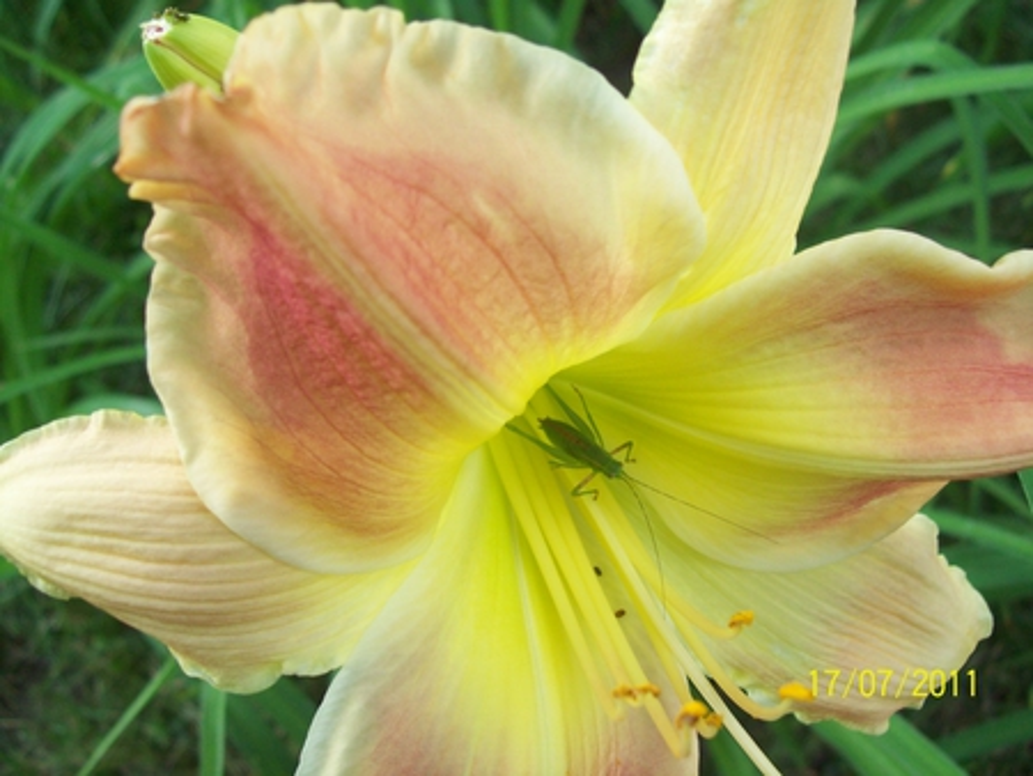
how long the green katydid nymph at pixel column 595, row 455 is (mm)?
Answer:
42
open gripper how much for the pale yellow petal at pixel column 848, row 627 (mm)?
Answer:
26
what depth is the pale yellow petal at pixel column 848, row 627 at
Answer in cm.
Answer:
25.5
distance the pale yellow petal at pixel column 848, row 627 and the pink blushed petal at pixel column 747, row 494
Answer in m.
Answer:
0.028
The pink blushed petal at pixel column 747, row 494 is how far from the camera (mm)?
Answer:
248
